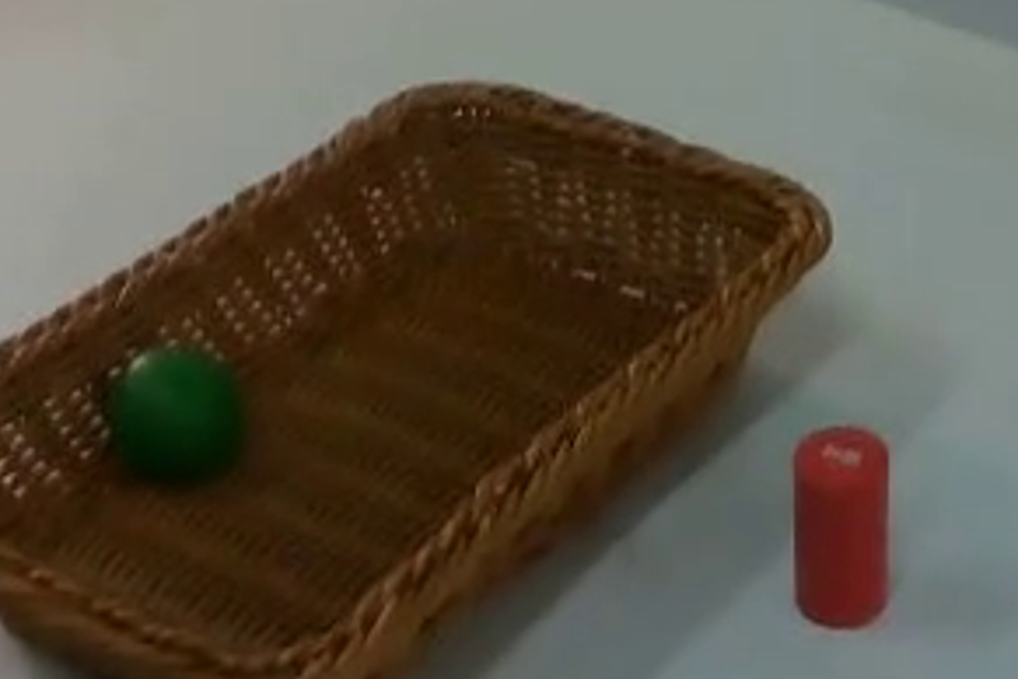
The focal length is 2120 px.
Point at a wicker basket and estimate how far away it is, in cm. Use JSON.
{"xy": [484, 299], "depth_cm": 81.2}
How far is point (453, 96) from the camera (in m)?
0.82
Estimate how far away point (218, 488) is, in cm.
72.3
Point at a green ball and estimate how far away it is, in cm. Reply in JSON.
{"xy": [173, 411], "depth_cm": 69.9}
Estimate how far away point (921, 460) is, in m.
0.74
